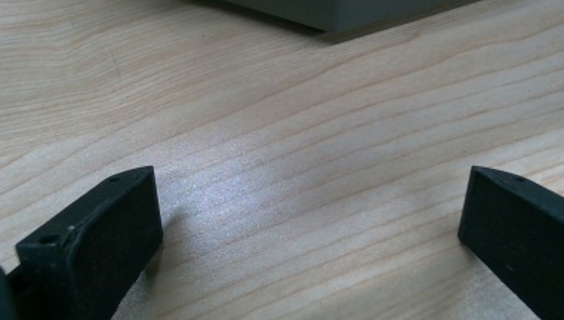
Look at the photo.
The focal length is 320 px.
What's the distance to point <284, 199> from the camera position? Use mm. A rough figure will do.
132 mm.
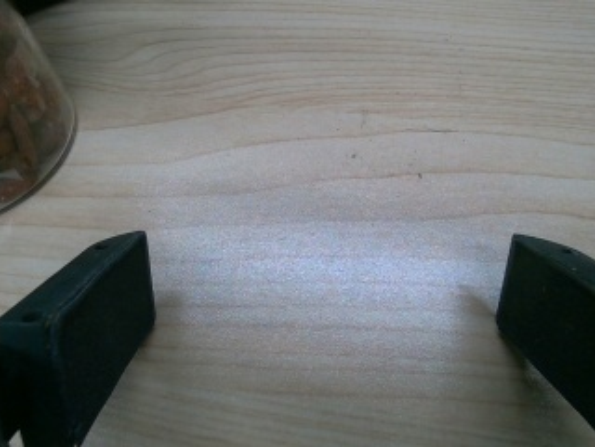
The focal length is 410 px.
What's the distance to point <121, 38> from the camera position? Use mm. A rough figure will do.
207 mm.
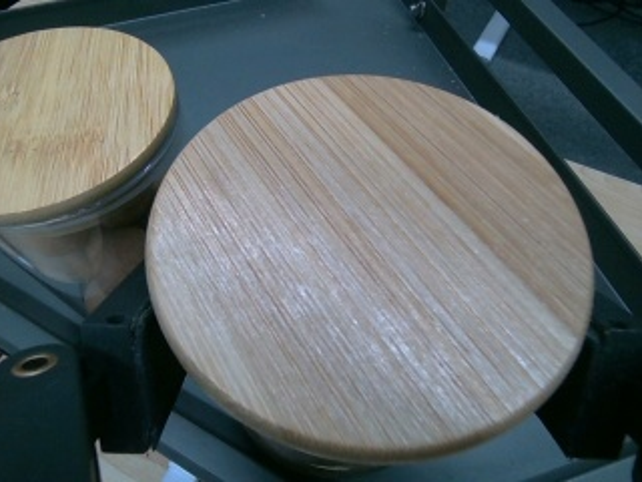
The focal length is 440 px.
What's the distance to point <277, 127> from the camera position? Use mm. A rough figure will do.
80 mm.
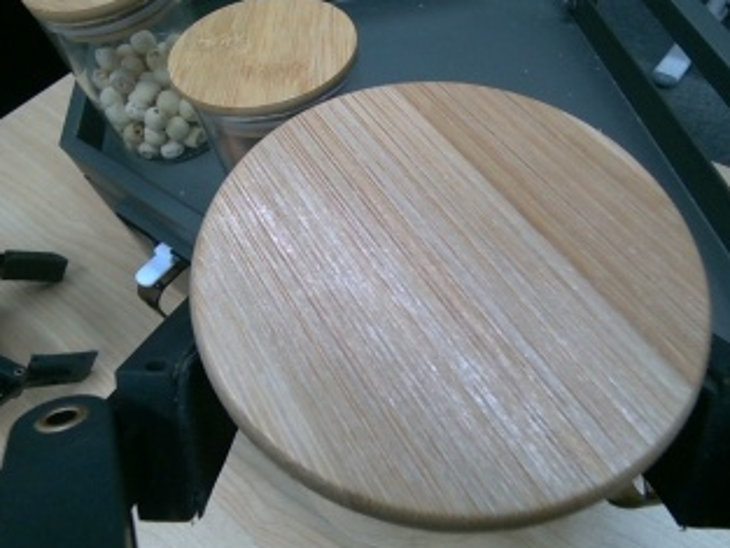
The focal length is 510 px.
What's the distance to point <339, 227> from the camera position? Use mm. A rough figure will do.
73 mm.
